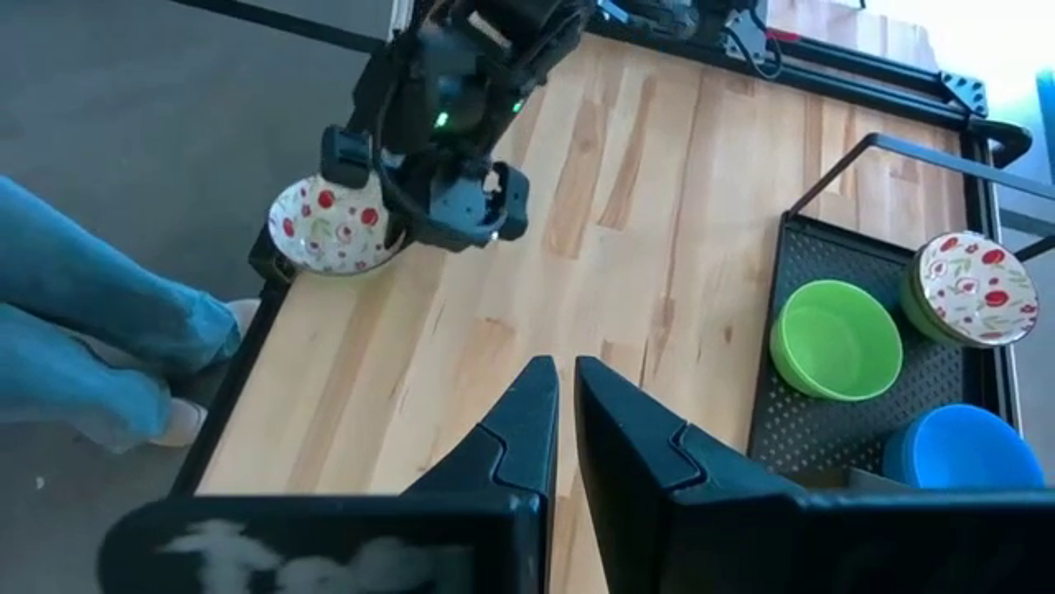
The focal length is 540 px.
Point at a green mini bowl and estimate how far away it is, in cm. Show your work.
Position in the image: (833, 335)
Edge pixels: (770, 340), (900, 340)
Apparent span = 900 - 770 = 130 px
Real span ≈ 12.6 cm
Depth = focal length * real span / apparent span = 540 * 12.6 / 130 = 52.3 cm
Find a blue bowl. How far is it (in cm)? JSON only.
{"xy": [958, 451], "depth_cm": 51.1}
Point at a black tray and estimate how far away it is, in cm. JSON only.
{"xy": [815, 434], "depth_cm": 52.8}
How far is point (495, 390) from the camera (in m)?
0.52
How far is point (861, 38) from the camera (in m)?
0.75
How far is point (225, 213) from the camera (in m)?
1.48
